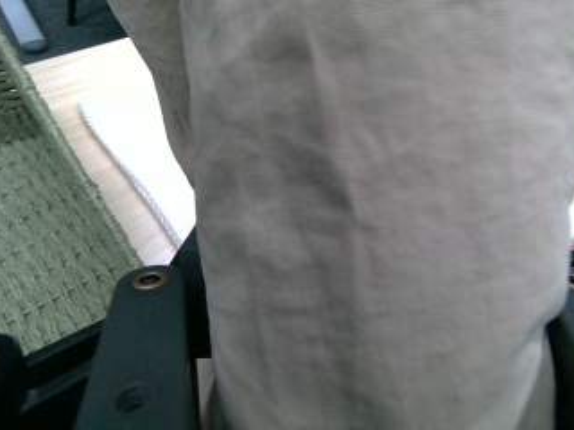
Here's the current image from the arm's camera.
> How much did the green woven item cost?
The photo can't show what the green woven item cost.
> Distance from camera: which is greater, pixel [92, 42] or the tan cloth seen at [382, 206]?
pixel [92, 42]
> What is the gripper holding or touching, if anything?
The gripper seems to be touching a greyish-tan cloth, which hangs right in front of the camera.
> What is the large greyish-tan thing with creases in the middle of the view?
A piece of fabric
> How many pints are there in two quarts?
Four pints
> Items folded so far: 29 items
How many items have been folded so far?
29 items
